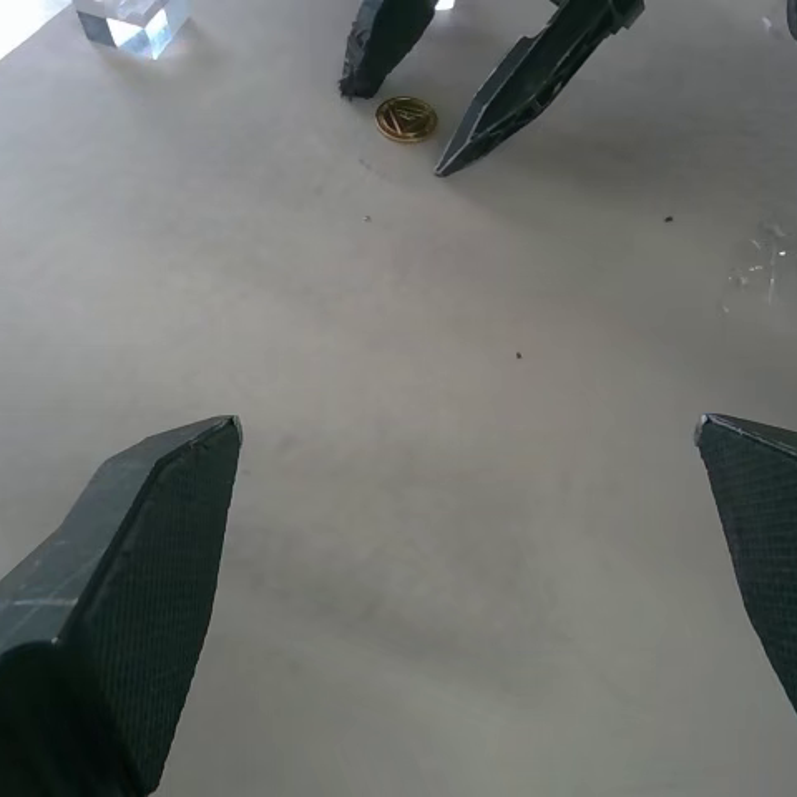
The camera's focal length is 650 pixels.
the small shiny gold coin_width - 22mm
